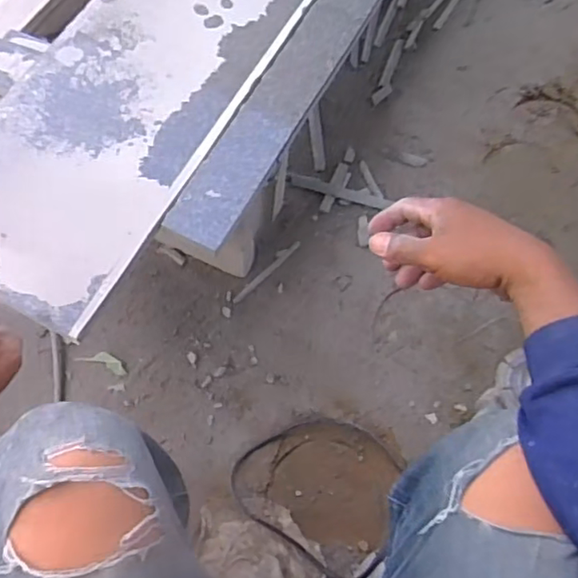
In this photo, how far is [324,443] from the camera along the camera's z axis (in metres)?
0.838

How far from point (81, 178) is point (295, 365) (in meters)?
0.401

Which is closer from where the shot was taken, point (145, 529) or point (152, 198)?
point (145, 529)

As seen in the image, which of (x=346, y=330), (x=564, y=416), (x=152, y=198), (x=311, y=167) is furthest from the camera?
(x=311, y=167)

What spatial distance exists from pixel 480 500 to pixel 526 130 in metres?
0.684

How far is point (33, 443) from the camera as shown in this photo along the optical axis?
1.184 feet

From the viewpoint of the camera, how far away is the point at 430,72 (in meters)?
1.134

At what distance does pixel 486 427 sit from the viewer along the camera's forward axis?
46.7 cm

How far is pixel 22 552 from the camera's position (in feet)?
1.099

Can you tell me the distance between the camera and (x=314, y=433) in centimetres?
84.0

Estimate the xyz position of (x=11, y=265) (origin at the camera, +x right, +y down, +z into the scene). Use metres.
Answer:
(-0.305, -0.025, 0.621)

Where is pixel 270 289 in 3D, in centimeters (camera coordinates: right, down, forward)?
(-3.1, 0.2, 91.3)

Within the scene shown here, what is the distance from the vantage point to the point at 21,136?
2.287 ft

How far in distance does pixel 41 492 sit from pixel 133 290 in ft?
1.865

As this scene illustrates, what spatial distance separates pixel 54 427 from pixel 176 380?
0.475 metres

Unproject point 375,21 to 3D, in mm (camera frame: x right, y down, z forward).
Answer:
(163, -519, 1186)

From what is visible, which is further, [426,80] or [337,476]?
[426,80]

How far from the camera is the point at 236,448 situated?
0.815 metres

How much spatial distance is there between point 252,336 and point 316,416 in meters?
0.148

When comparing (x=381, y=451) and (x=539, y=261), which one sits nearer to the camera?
(x=539, y=261)

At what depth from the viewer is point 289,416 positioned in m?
0.843

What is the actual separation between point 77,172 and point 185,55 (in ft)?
0.735

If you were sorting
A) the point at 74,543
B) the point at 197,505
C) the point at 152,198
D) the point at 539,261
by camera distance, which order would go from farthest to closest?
1. the point at 197,505
2. the point at 152,198
3. the point at 539,261
4. the point at 74,543
